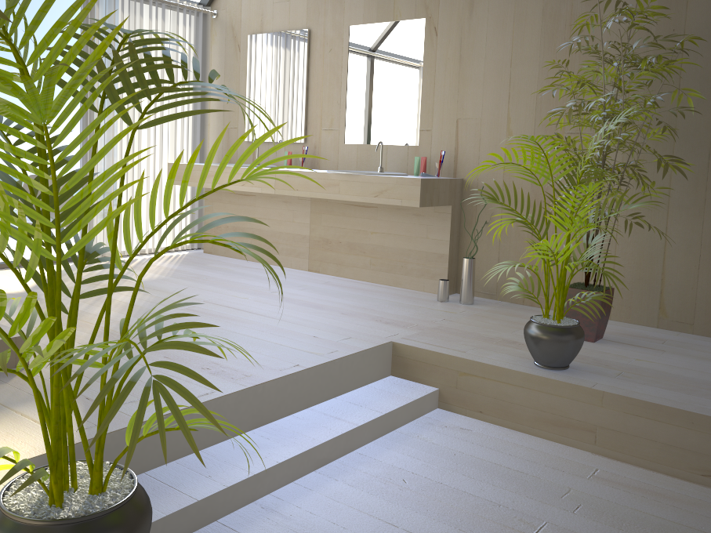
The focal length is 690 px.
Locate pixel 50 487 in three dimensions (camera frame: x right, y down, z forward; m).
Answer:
(-0.55, 0.40, 1.26)

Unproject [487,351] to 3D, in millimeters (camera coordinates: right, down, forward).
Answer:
(620, 399, 3302)

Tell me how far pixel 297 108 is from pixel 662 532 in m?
3.99

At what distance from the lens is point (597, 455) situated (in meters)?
2.85

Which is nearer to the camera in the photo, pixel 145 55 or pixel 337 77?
pixel 145 55

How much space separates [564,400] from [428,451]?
0.61 meters

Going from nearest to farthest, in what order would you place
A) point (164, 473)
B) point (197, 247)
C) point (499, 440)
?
point (164, 473) < point (499, 440) < point (197, 247)

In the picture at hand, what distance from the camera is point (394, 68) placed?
483cm

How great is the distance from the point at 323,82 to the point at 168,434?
11.5 ft

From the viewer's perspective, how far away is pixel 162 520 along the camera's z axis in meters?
2.03

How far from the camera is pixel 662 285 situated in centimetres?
391

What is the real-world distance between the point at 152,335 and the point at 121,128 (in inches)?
179

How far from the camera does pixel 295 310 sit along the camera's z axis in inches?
156

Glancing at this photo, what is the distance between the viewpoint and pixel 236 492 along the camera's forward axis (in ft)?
7.42

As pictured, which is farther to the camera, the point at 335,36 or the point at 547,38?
the point at 335,36

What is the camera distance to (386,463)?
2669 millimetres

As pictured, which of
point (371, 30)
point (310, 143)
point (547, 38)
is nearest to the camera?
point (547, 38)

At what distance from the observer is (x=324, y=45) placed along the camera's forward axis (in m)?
5.18

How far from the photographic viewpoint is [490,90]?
14.5 feet

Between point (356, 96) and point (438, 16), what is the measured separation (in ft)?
2.76

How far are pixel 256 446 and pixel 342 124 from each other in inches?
123

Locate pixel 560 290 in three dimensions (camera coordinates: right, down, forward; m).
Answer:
(0.89, 0.10, 3.02)

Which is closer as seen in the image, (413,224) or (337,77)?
(413,224)
